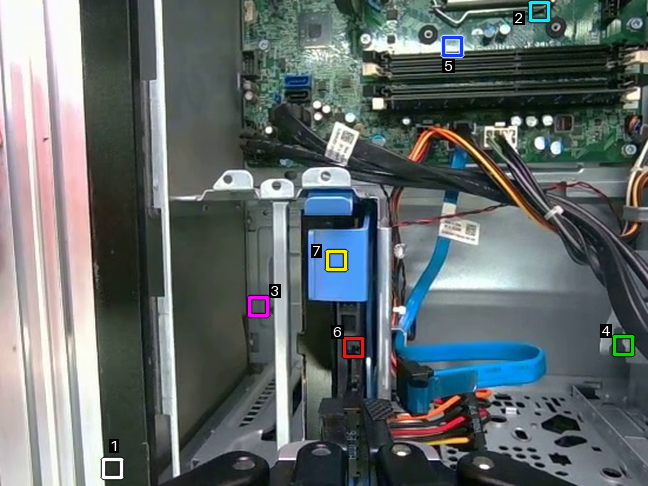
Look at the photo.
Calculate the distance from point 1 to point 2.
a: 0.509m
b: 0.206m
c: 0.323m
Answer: c: 0.323m
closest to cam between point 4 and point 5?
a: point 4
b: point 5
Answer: a: point 4
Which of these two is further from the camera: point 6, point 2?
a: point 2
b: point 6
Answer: a: point 2
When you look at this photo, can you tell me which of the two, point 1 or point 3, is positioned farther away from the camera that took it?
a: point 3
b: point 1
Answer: a: point 3
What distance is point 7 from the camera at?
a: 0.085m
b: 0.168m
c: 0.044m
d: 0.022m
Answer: b: 0.168m
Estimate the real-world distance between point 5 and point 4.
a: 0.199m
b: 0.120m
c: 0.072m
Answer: a: 0.199m
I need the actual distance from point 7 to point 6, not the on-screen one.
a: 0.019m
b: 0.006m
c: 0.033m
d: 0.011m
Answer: c: 0.033m
